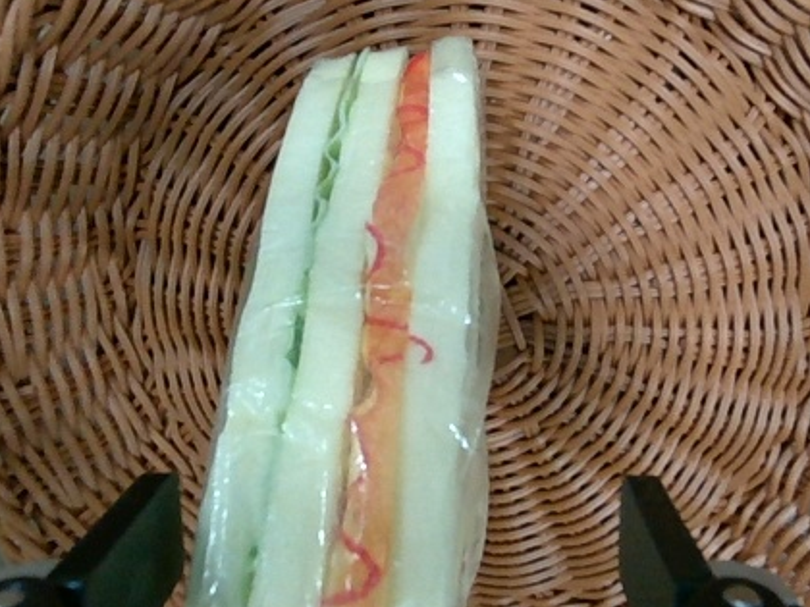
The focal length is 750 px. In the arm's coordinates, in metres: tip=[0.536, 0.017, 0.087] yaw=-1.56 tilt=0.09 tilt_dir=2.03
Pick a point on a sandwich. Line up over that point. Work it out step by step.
Sandwich: at (361, 392)
Where the gripper would land: (406, 486)
Gap right in the picture ≈ -0.006 m
Gap up in the picture ≈ 0.027 m
Picture right, in the arm's axes = (cos(yaw), sin(yaw)) = (cos(-1.56), sin(-1.56)) = (0.011, -1.000)
Picture up, in the arm's axes = (-sin(yaw), cos(yaw)) = (1.000, 0.011)
Move = gap right × picture right + gap up × picture up = -0.006 × (0.011, -1.000) + 0.027 × (1.000, 0.011) = (0.027, 0.006) m
Goal = tip + move = (0.536, 0.017) + (0.027, 0.006) = (0.563, 0.023) m
Distance to move = √(0.027² + 0.006²) = 0.028 m
Lined up before the move (within 0.02 m)? 0.028 ≥ 0.02, so no
